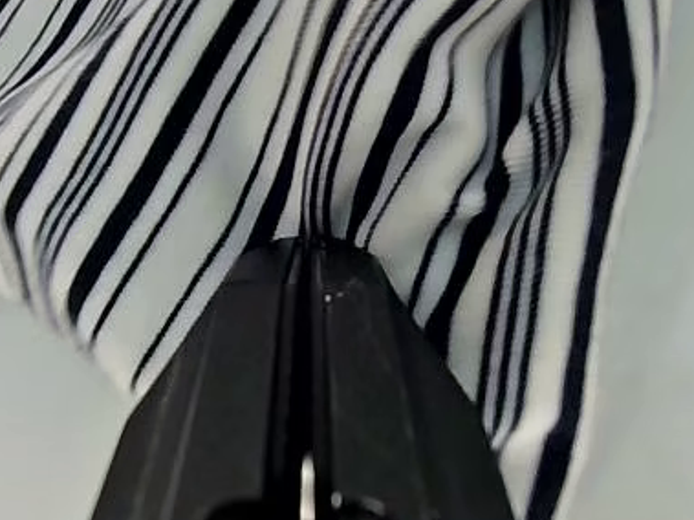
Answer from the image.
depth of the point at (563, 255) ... 3.5 inches
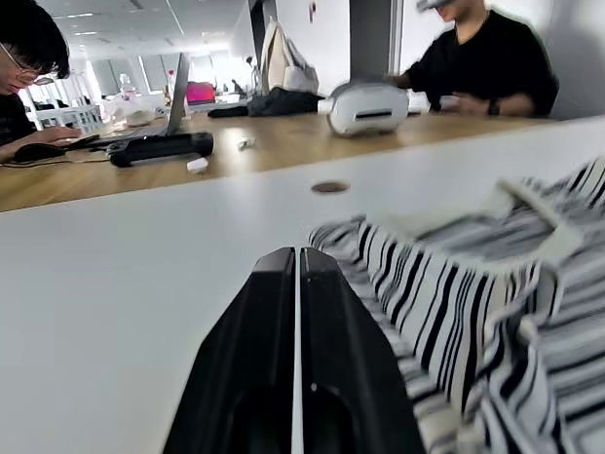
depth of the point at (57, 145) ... 33.1 inches
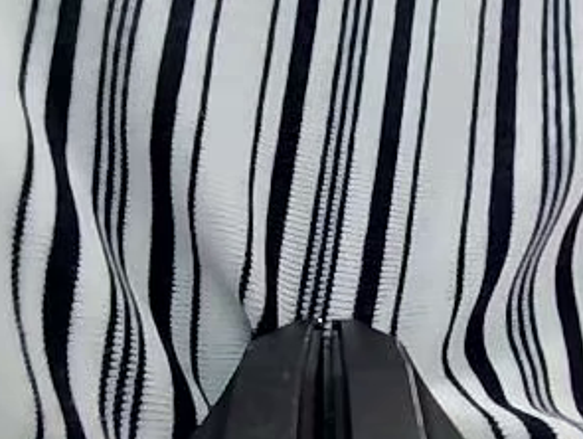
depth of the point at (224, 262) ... 3.8 inches
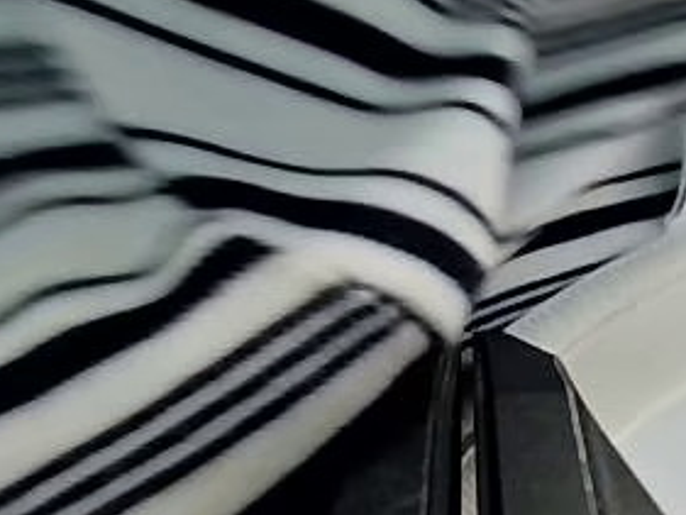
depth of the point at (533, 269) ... 4.0 inches
